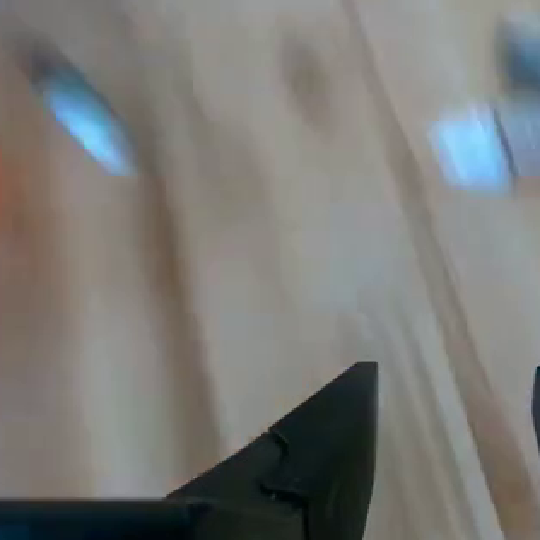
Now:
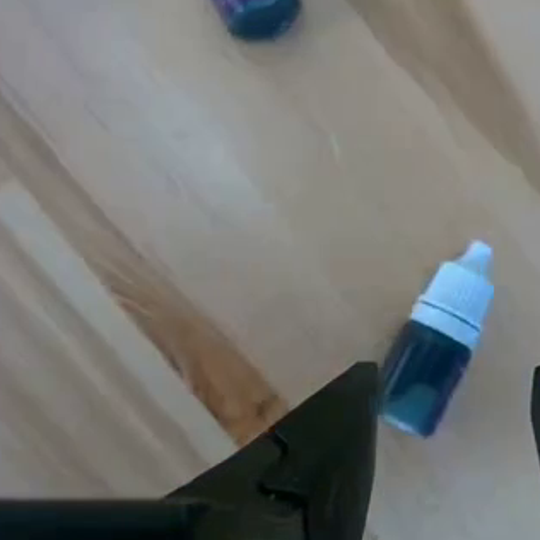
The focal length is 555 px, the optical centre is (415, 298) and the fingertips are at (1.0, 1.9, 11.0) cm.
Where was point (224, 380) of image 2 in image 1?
[503, 469]
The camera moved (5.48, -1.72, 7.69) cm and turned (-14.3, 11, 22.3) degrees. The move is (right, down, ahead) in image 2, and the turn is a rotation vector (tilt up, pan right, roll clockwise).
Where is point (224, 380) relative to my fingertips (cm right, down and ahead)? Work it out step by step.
In image 1: (503, 469)
Lens distortion: small
With the camera's turn undone = (503, 469) rotated by (14.3, -11, -22.3) degrees = (426, 303)
Disparity in x = 426 - 224 = 202 px
Pixels from centre = 426 - 415 = 11 px
Depth = (focal length * move right - pixels from centre * move ahead) / disparity = (555 * 5.48 - 11 * 7.69) / 202 = (3041.4 - 84.59) / 202 = 2956.81 / 202 = 14.6 cm
Right of the camera = (x - centre x) * depth / focal length = (224 - 415) * 14.6 / 555 = -5.0 cm
Down from the camera = (y - centre y) * depth / focal length = (380 - 298) * 14.6 / 555 = 2.2 cm
Offset = (right, down, depth) - fingertips = (-5.0, 2.2, 14.6) - (1.0, 1.9, 11.0) = (-6.0, 0.3, 3.6) cm
If I closed now, would that point be between the fingertips? no
